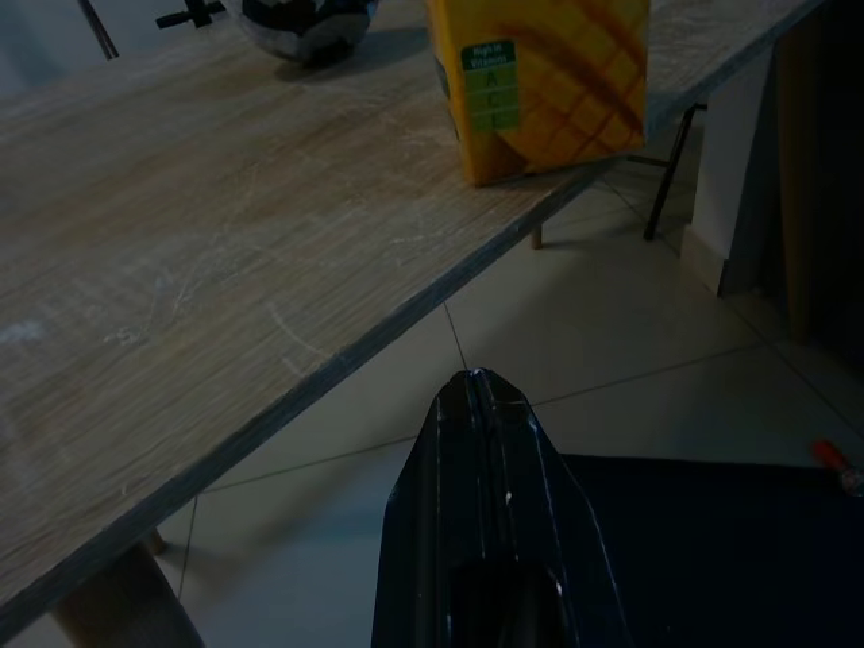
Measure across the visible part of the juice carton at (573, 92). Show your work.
Real size ≈ 7.3 cm
Edge pixels: (446, 92), (644, 92)
Apparent size = 644 - 446 = 198 px
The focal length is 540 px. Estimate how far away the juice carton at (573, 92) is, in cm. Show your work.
Distance from the camera = focal length · real size / apparent size = 540 · 7.3 / 198 = 19.9 cm
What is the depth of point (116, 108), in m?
0.447
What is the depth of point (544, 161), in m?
0.211
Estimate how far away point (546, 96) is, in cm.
19.6
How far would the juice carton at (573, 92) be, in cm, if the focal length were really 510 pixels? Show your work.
Distance from the camera = focal length · real size / apparent size = 510 · 7.3 / 198 = 18.8 cm
